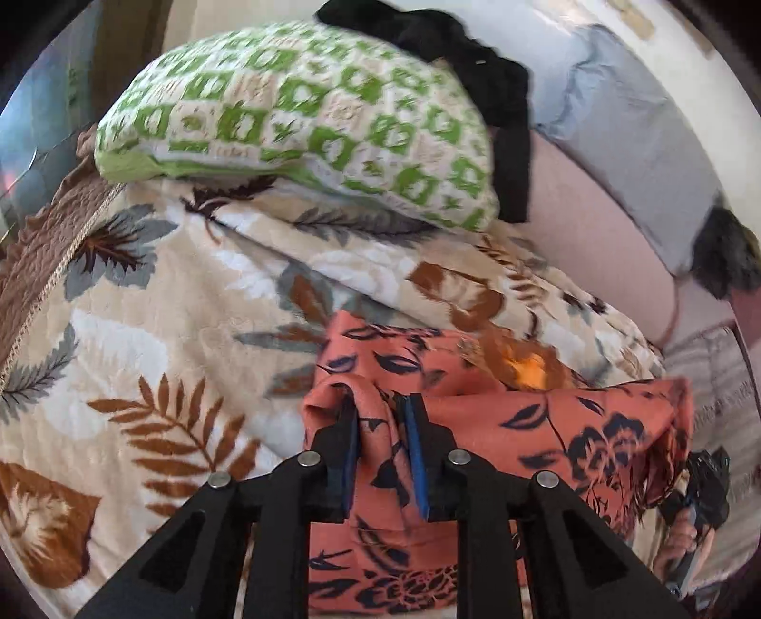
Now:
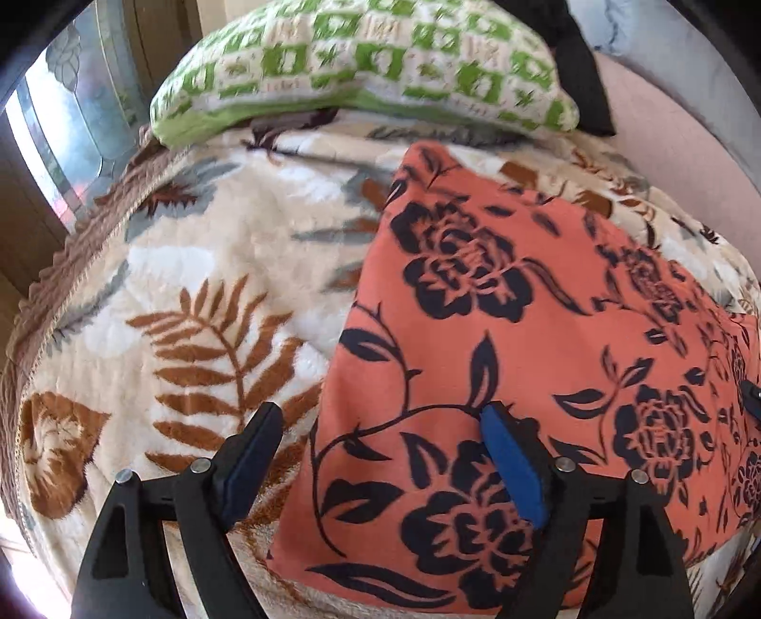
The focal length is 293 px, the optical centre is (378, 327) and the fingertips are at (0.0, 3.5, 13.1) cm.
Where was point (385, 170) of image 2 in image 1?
[314, 270]
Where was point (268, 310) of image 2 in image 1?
[228, 416]
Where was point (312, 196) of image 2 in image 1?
[250, 292]
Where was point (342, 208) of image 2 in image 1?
[277, 311]
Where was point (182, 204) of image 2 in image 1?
[122, 266]
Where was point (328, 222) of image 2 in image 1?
[266, 325]
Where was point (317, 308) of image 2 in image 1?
[264, 411]
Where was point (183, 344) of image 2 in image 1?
[156, 437]
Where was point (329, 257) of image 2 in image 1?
[269, 364]
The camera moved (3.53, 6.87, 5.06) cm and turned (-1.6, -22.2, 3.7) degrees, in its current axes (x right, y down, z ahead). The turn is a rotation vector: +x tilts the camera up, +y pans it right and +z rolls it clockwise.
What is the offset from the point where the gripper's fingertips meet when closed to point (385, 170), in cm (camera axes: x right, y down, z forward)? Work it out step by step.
Match in image 1: (314, 270)
Lens distortion: too large to triangulate
Depth by eye ≈ 21.6 cm
Right of the camera ≈ 0.5 cm
Down from the camera ≈ -12.9 cm
Offset = (right, down, depth) - fingertips = (0.5, -12.9, 21.6) - (0.0, 3.5, 13.1) = (0.5, -16.4, 8.5) cm
If I closed now, would that point be between the fingertips? no
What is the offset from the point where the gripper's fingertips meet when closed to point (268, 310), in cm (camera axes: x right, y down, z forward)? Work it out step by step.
Match in image 1: (228, 416)
Lens distortion: too large to triangulate
Depth by eye ≈ 15.7 cm
Right of the camera ≈ -6.2 cm
Down from the camera ≈ -0.9 cm
Offset = (right, down, depth) - fingertips = (-6.2, -0.9, 15.7) - (0.0, 3.5, 13.1) = (-6.2, -4.4, 2.6) cm
If I closed now, would that point be between the fingertips? no
